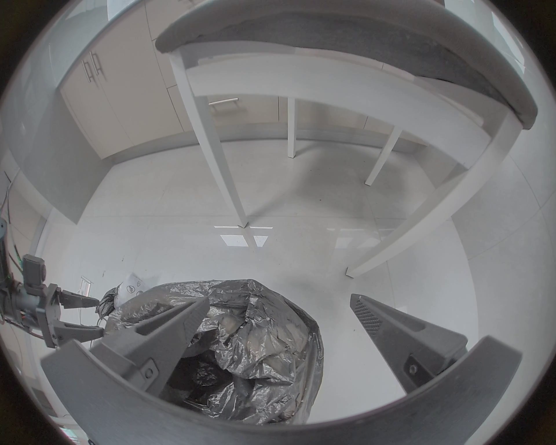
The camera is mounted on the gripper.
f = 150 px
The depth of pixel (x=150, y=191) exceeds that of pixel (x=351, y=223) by four inches.
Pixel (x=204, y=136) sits eight inches from the camera.
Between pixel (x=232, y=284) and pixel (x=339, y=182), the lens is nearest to pixel (x=232, y=284).
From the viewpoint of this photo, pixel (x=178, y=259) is fifteen inches away.
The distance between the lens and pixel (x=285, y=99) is nineteen inches.
